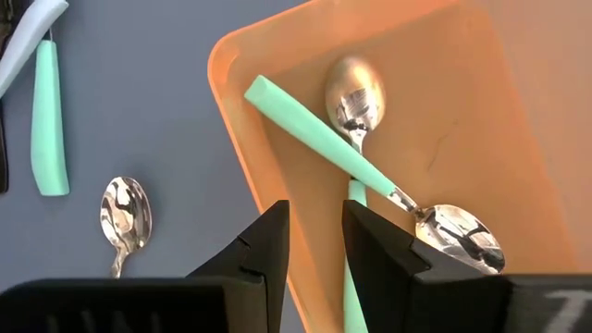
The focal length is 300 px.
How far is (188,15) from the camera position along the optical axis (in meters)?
0.214

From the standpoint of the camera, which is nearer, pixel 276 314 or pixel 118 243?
pixel 276 314

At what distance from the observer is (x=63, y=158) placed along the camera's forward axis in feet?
0.715

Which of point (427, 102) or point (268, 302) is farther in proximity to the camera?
point (427, 102)

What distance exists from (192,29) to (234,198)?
0.124m

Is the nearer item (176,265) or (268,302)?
(268,302)

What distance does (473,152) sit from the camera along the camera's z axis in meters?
0.202

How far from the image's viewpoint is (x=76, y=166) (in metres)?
0.224

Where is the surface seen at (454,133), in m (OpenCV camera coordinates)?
(0.108, -0.023, 0.202)

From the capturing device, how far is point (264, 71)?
205mm

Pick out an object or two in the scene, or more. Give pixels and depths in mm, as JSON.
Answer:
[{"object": "orange tray", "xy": [518, 120], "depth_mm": 199}]

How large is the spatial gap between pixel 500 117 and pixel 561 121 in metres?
0.038

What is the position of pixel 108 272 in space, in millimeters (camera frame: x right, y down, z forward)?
(-141, 79, 225)

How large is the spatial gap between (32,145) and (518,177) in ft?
1.107

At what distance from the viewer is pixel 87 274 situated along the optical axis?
0.227 meters

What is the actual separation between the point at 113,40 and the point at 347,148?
7.34 inches

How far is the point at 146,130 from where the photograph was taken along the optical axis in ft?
0.718

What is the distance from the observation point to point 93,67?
220mm
